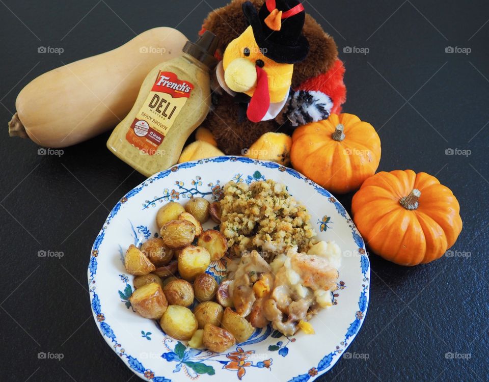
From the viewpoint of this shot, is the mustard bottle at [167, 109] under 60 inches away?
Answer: Yes.
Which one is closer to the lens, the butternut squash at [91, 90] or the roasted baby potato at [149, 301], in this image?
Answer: Looks like the roasted baby potato.
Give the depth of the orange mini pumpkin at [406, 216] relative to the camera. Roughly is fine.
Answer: Depth: 63 centimeters.
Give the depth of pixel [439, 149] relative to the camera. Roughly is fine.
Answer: Its depth is about 76 centimeters.
